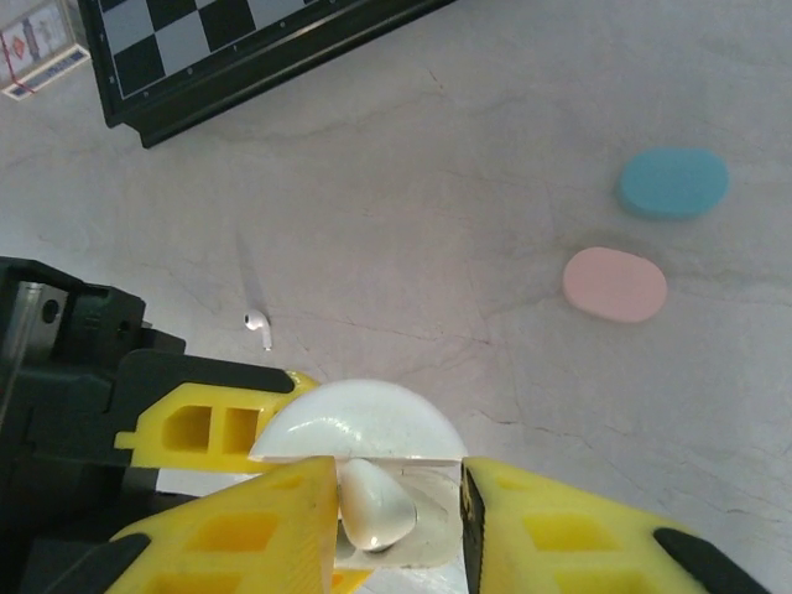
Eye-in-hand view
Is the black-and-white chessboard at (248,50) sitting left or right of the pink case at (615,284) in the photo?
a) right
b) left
b) left

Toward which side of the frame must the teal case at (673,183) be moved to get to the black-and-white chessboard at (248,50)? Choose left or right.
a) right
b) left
b) left

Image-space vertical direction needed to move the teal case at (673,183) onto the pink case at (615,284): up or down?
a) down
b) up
a) down

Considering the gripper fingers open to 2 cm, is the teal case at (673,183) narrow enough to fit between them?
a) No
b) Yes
a) No

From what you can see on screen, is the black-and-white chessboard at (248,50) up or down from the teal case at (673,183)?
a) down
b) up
b) up

